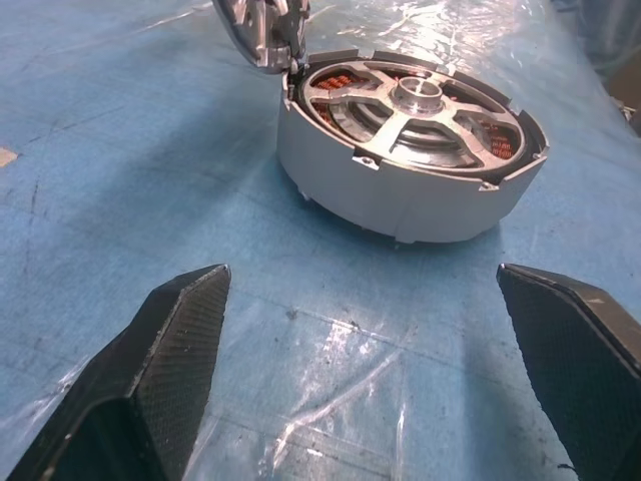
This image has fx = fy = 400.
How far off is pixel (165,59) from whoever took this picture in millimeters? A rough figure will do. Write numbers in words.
two hundred one millimetres
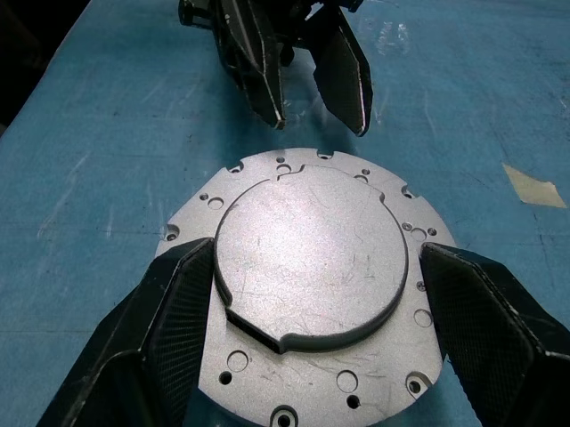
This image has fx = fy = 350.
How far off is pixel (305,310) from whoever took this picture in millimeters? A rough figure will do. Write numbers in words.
eighty-eight millimetres
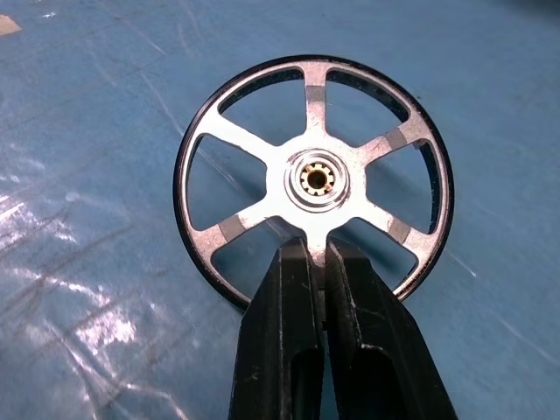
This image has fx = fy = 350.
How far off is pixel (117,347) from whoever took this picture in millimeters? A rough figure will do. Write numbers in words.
one hundred four millimetres
